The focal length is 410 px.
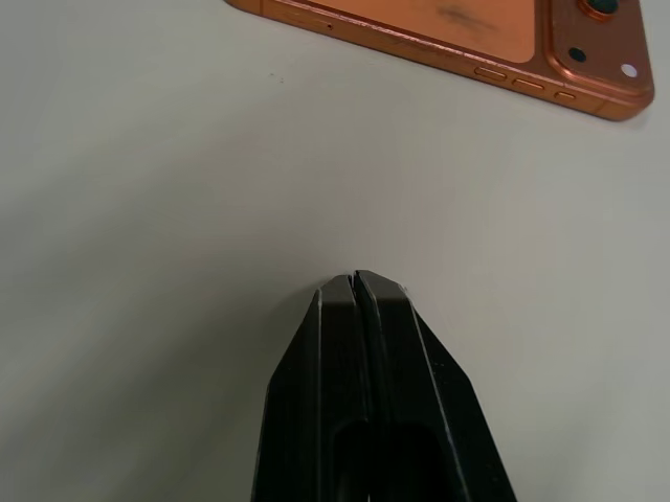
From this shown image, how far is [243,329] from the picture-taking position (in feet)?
0.309

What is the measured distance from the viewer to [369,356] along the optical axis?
0.217ft

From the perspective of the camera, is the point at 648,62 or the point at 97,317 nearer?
the point at 97,317

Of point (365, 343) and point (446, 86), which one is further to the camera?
point (446, 86)

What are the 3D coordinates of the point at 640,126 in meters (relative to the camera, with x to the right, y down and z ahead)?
(0.108, -0.043, 0.142)

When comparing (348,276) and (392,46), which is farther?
(392,46)

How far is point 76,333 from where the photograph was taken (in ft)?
0.294

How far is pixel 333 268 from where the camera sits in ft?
0.339

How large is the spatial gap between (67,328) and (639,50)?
189 millimetres

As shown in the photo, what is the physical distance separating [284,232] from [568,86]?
0.104m

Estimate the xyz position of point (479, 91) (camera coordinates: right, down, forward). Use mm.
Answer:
(49, -52, 133)

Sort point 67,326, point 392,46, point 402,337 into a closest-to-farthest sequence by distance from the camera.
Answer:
point 402,337, point 67,326, point 392,46

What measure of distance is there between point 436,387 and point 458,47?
4.32 inches

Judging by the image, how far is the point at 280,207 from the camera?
0.107m

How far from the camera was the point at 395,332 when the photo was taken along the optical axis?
6.8 cm

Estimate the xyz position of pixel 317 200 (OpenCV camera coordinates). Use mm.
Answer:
(-3, -13, 109)

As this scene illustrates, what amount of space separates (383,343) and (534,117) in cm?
10.8

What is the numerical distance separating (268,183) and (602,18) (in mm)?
129

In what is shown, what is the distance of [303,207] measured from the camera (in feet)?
0.354

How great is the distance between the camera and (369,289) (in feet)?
0.259

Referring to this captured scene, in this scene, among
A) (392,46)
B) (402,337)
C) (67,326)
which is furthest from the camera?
(392,46)

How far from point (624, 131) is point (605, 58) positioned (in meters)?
0.025

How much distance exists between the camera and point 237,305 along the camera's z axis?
97mm
